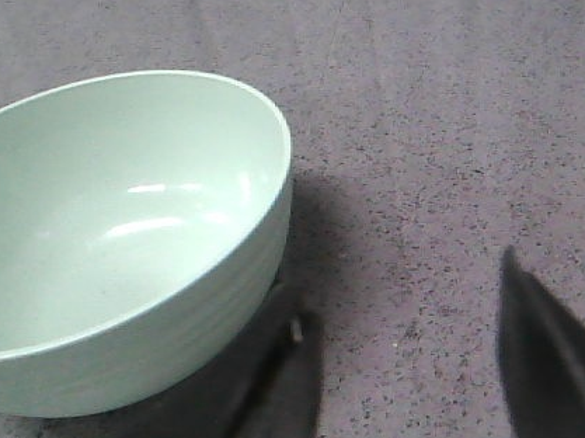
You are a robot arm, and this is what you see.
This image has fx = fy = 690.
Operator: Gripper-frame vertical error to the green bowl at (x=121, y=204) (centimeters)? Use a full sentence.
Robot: In gripper coordinates, the vertical correction needed to align with the green bowl at (x=121, y=204) is 11.0 cm down.
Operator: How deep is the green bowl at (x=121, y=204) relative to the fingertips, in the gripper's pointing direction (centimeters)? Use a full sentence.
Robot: Along the tool axis, the green bowl at (x=121, y=204) sits beyond the tool tip by 27.4 cm.
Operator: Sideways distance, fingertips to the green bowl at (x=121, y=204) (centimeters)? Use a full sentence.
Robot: The side offset from the fingertips to the green bowl at (x=121, y=204) works out to 16.6 cm to the left.
